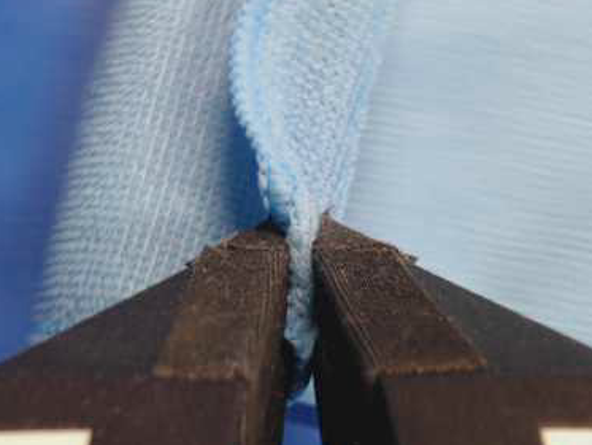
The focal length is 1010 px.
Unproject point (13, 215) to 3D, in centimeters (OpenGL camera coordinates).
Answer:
(-5.2, 0.1, -18.5)

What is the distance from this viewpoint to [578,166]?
17.3 centimetres

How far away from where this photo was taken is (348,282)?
11.7 cm

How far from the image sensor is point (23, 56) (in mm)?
193

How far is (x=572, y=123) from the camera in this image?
0.595 feet

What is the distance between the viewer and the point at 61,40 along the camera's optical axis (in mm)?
194

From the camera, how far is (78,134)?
7.43 inches

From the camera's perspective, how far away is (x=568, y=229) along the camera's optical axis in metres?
0.18

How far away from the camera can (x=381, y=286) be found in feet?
0.37

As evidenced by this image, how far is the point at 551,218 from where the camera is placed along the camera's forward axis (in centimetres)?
17.9
